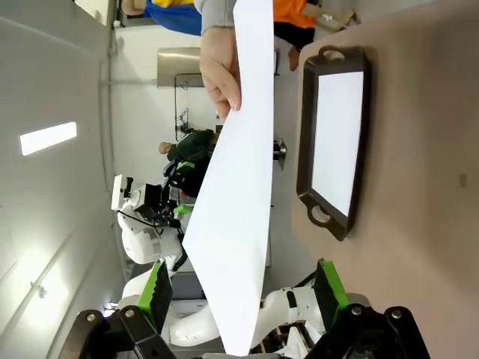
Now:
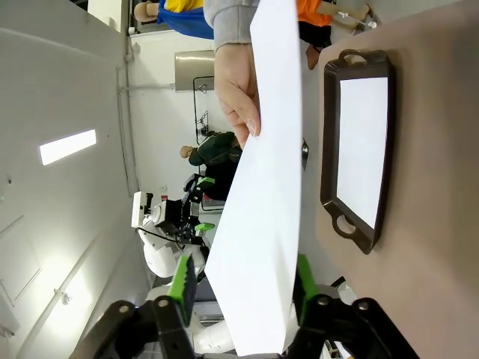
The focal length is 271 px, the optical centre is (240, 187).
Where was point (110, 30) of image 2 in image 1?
[95, 22]
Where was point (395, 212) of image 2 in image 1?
[368, 200]
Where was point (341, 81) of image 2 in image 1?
[320, 77]
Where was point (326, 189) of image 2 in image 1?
[302, 181]
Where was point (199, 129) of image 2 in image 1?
[178, 126]
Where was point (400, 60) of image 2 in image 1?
[376, 56]
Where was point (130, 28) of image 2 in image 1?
[115, 22]
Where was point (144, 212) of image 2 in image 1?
[124, 196]
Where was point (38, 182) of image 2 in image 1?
[17, 173]
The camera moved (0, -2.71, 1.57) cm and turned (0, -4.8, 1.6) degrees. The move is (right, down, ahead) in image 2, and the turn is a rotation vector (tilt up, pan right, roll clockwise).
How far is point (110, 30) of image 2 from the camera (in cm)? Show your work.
Match in image 1: (95, 22)
Lens distortion: too large to triangulate
Depth ≈ 322.8 cm
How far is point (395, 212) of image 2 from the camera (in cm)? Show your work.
Match in image 1: (368, 200)
Lens distortion: too large to triangulate
Depth ≈ 43.0 cm
